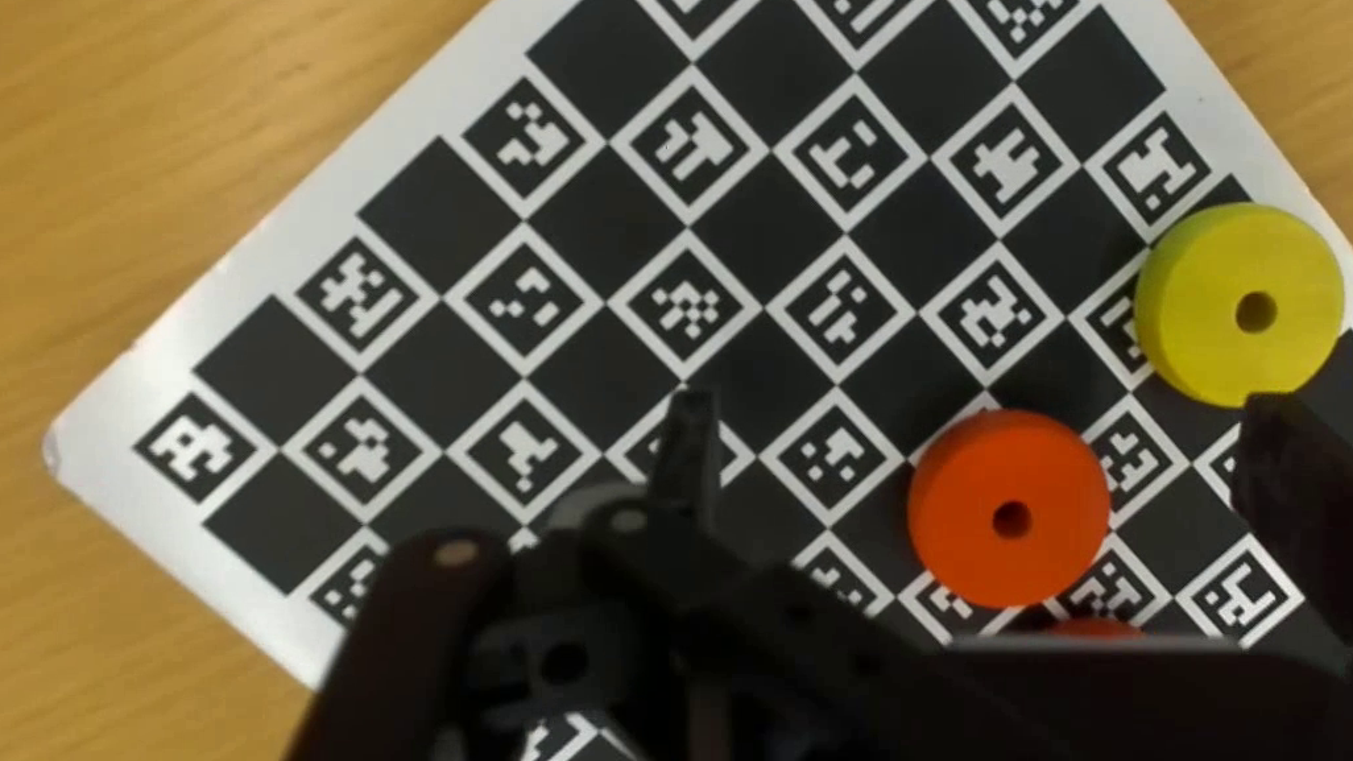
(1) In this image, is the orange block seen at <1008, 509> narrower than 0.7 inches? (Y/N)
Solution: N.
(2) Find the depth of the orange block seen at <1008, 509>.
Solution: 18.2 centimeters.
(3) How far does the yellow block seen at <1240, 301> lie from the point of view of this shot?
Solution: 17.8 centimeters.
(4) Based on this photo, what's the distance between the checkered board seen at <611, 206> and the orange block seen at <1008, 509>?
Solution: 9.2 centimeters.
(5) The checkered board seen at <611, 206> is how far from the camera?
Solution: 16.9 centimeters.
